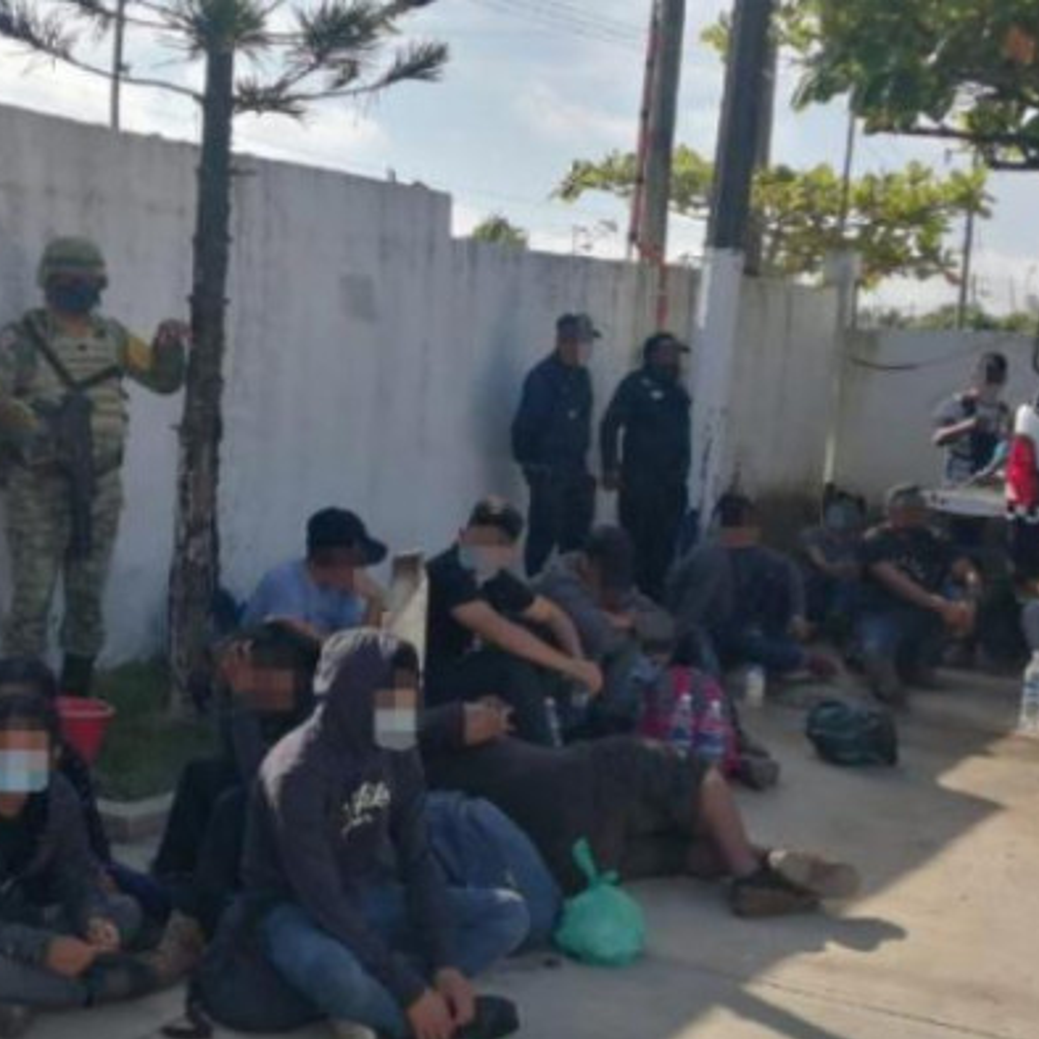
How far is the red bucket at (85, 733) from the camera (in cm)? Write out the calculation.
Endpoints: (92, 696), (92, 762)
Real size ≈ 22.2 cm
Size in the image = 762 - 696 = 66 px
Focal length ≈ 1850 px
Depth = focal length × real size / size in the image = 1850 × 22.2 / 66 = 622.3 cm
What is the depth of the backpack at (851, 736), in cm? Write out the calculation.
Endpoints: (805, 732), (897, 732)
Real size ≈ 39.5 cm
Size in the image = 897 - 805 = 92 px
Depth = focal length × real size / size in the image = 1850 × 39.5 / 92 = 794.3 cm
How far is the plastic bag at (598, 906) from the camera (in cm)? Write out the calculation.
Endpoints: (583, 839), (584, 963)
Real size ≈ 36.0 cm
Size in the image = √((584 - 583)² + (963 - 839)²) = 124 px
Depth = focal length × real size / size in the image = 1850 × 36.0 / 124 = 537.1 cm
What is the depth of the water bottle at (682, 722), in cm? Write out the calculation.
Endpoints: (685, 690), (680, 752)
Real size ≈ 24.1 cm
Size in the image = √((685 - 680)² + (752 - 690)²) = 62 px
Depth = focal length × real size / size in the image = 1850 × 24.1 / 62 = 719.1 cm
